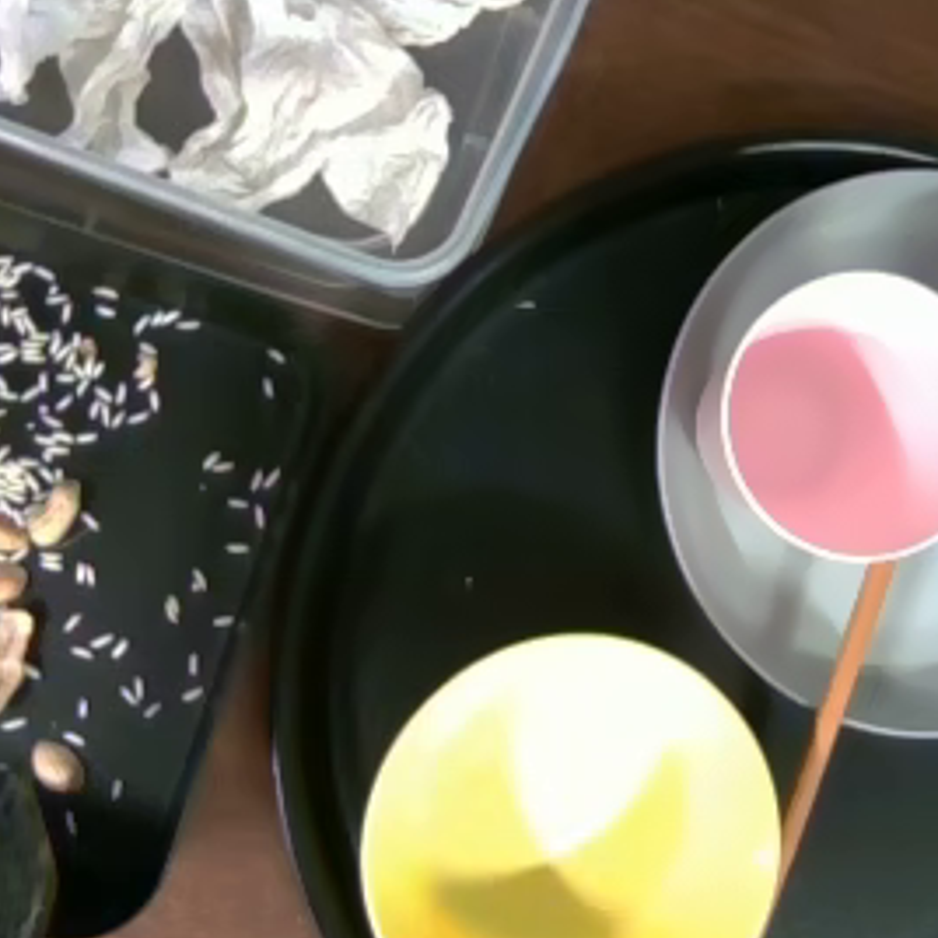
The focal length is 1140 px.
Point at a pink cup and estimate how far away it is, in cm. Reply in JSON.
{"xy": [859, 411], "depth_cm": 31.6}
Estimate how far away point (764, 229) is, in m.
0.379
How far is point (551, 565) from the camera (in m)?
0.372
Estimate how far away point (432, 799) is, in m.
0.358
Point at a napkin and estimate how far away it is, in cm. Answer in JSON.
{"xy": [239, 12], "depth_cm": 34.3}
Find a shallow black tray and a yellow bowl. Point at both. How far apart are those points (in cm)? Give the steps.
Shallow black tray: at (204, 701), depth ≈ 35.1 cm
Yellow bowl: at (565, 841), depth ≈ 36.2 cm
Gap in the image plane ≈ 12.1 cm
Depth gap = 36.2 - 35.1 = 1.1 cm
Distance = sqrt(gap in the image plane^2 + depth gap^2) = sqrt(12.1^2 + 1.1^2) = 12.1 cm
